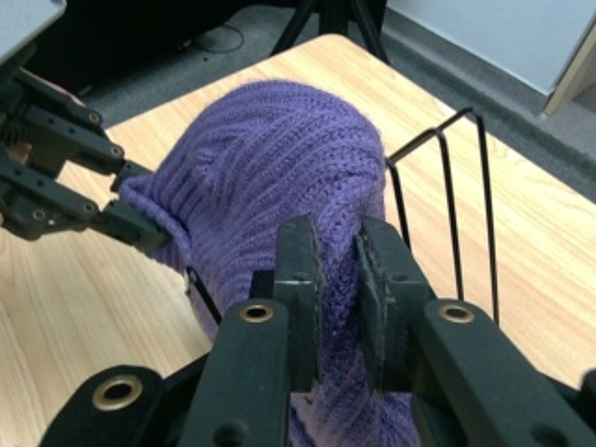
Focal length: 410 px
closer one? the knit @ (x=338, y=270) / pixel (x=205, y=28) the knit @ (x=338, y=270)
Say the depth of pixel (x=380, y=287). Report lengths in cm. ~8.0cm
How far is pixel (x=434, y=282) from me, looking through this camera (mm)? ~338mm
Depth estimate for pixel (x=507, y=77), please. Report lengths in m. ~1.334m
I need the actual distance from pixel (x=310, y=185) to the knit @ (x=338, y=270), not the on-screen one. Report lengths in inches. ~1.2in
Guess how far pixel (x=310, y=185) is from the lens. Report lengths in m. ~0.117m
